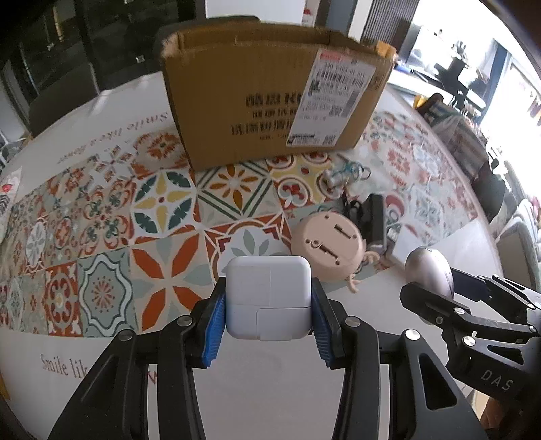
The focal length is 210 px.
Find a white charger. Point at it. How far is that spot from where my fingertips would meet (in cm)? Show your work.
Where the fingertips would meet: at (267, 284), depth ≈ 13.1 cm
White charger: at (269, 298), depth ≈ 8.7 cm
Forward = object depth − fingertip depth = 8.7 − 13.1 = -4.4 cm
Right of the fingertips ≈ 0.1 cm
Down from the fingertips ≈ -0.5 cm
Distance = √(forward² + right² + down²) = √((-4.4)² + 0.1² + (-0.5)²) = 4.4 cm
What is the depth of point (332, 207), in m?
0.231
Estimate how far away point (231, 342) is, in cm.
16.7
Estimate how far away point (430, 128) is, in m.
0.345
